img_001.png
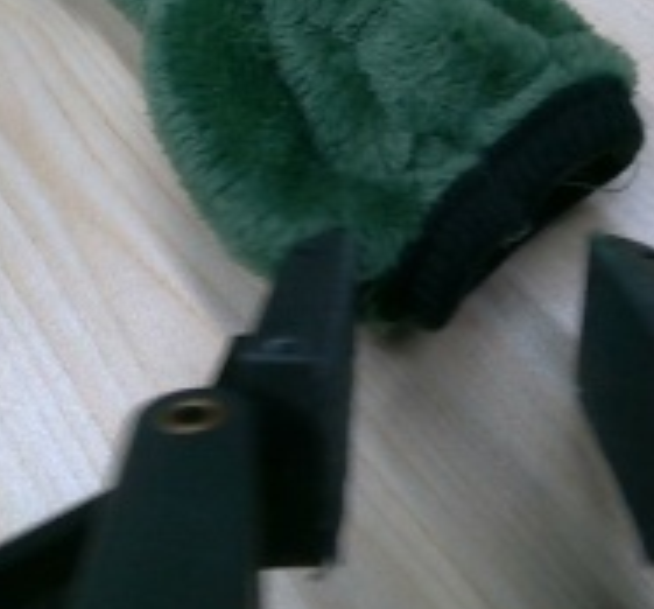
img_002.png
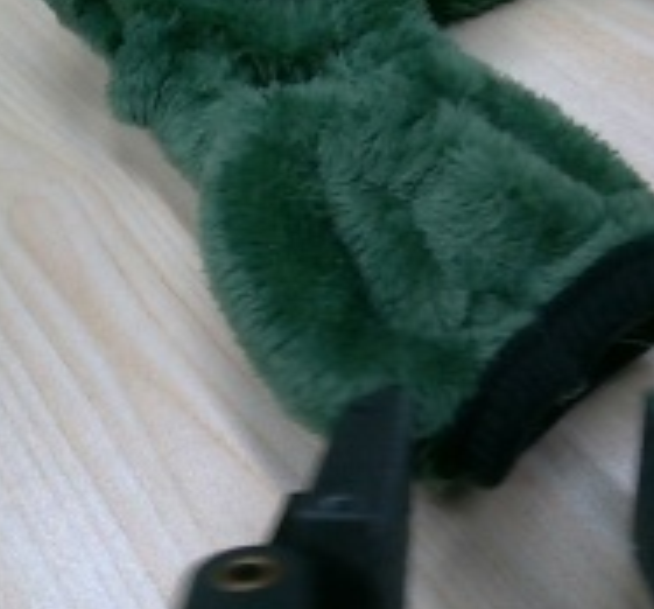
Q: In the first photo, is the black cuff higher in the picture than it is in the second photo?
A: Yes
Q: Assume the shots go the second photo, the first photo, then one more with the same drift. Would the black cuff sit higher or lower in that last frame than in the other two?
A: Higher
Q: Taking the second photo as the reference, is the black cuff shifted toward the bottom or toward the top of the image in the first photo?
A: Toward the top
